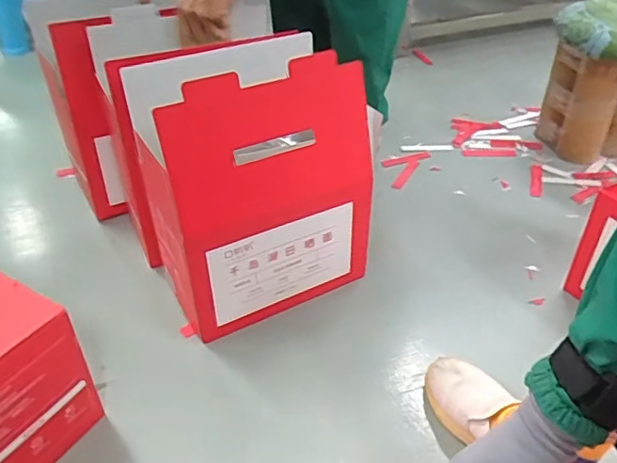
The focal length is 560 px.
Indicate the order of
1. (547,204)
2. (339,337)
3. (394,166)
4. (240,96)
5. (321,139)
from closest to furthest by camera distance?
(240,96) < (321,139) < (339,337) < (547,204) < (394,166)

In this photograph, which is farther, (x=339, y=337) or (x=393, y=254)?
(x=393, y=254)

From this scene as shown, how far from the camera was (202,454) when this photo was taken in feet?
2.340

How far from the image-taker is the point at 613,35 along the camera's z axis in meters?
1.116

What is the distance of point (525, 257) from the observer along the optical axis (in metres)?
1.019

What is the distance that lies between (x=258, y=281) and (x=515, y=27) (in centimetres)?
162.9

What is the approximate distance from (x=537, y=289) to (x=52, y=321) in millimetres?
752

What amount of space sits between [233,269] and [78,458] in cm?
31.0

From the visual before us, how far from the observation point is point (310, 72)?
0.739 meters

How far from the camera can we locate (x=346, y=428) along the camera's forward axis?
74.4 centimetres

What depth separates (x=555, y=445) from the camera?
0.392 metres

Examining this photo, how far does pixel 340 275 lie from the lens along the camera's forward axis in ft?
3.088

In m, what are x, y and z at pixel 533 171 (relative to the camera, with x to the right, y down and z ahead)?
(0.503, -0.133, 1.251)

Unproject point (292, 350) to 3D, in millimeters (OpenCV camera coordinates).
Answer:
(-25, 180, 846)

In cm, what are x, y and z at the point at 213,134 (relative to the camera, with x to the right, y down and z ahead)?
(-12.0, -12.3, 70.7)

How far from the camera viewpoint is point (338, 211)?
850 millimetres

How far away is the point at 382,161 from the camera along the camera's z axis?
1.286 metres

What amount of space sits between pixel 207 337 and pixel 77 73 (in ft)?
1.692

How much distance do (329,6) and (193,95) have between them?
0.507 meters

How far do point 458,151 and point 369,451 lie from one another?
0.840 metres

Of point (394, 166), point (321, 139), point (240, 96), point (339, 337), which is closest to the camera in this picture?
point (240, 96)

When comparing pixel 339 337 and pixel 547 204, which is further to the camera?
pixel 547 204

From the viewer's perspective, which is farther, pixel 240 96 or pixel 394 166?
pixel 394 166
